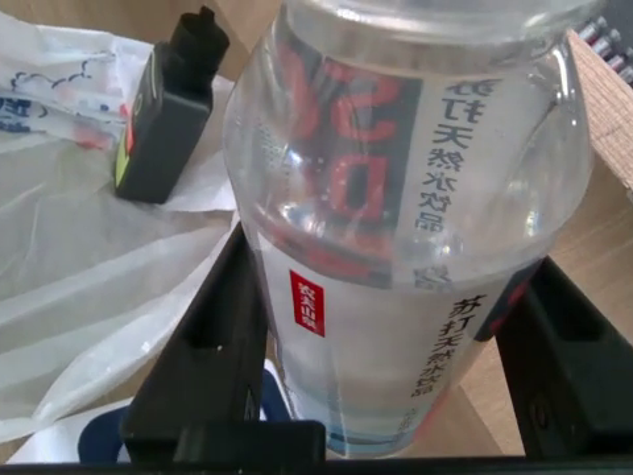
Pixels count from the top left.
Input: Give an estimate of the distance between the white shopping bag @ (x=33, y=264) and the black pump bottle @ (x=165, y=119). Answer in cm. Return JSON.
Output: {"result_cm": 11.5}
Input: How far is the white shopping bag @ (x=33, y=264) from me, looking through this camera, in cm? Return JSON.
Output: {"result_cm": 25.7}
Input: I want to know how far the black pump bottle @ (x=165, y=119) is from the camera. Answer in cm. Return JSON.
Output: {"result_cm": 27.0}
